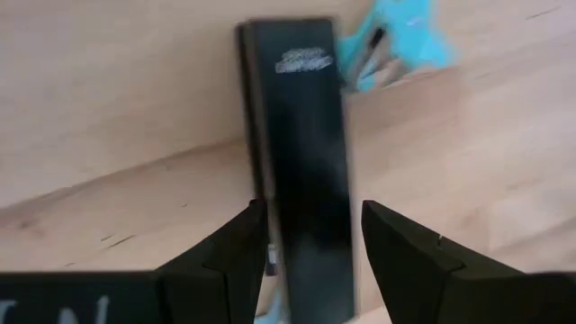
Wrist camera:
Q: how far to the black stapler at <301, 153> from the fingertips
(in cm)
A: 3
